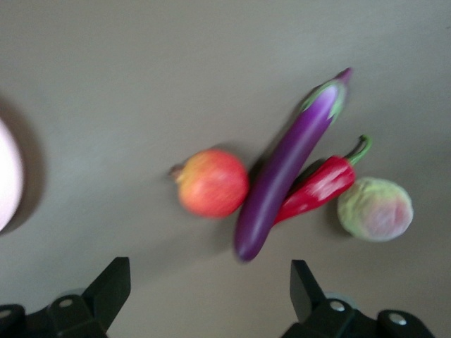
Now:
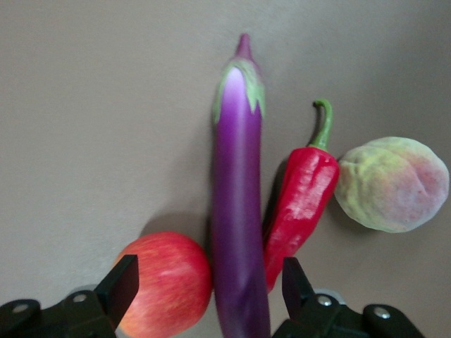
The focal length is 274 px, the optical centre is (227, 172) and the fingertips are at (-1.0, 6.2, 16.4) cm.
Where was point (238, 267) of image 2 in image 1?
[266, 200]
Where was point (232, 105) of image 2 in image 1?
[318, 107]
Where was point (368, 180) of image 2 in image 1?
[366, 197]
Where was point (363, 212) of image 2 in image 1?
[352, 213]
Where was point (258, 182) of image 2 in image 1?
[303, 161]
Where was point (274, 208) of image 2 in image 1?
[301, 182]
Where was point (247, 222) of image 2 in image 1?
[284, 180]
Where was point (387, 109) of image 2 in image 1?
[401, 166]
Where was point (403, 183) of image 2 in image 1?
[385, 209]
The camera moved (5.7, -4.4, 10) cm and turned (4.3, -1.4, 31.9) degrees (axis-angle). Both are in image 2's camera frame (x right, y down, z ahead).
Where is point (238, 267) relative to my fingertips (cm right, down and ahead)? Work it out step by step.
In image 1: (266, 200)
Lens distortion: small
Corrected for the turn = (266, 200) rotated by (-4.3, 1.4, -31.9) degrees = (287, 193)
Parallax in y = 193 - 267 = -74 px
Pixels from centre = 193 - 172 = 21 px
Depth = (focal length * move down - pixels from centre * move ahead) / parallax = (274 * (-4.4) - 21 * 10) / (-74) = (-1205.6 - 210) / (-74) = -1415.6 / (-74) = 19.1 cm
Right of the camera = (x - centre x) * depth / focal length = (238 - 227) * 19.1 / 274 = 0.8 cm
Down from the camera = (y - centre y) * depth / focal length = (267 - 172) * 19.1 / 274 = 6.6 cm
Offset = (right, down, depth) - fingertips = (0.8, 6.6, 19.1) - (-1.0, 6.2, 16.4) = (1.8, 0.4, 2.7) cm
Between the fingers? no
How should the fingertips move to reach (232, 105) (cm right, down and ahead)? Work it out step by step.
In image 1: (318, 107)
Lens distortion: small
Corrected for the turn = (318, 107) rotated by (-4.3, 1.4, -31.9) degrees = (281, 88)
Parallax in x = 281 - 232 = 49 px
Pixels from centre = 281 - 227 = 54 px
Depth = (focal length * move right - pixels from centre * move ahead) / parallax = (274 * 5.7 - 54 * 10) / 49 = (1561.8 - 540) / 49 = 1021.8 / 49 = 20.9 cm
Right of the camera = (x - centre x) * depth / focal length = (232 - 227) * 20.9 / 274 = 0.4 cm
Down from the camera = (y - centre y) * depth / focal length = (105 - 172) * 20.9 / 274 = -5.1 cm
Offset = (right, down, depth) - fingertips = (0.4, -5.1, 20.9) - (-1.0, 6.2, 16.4) = (1.4, -11.3, 4.5) cm
Between the fingers? no
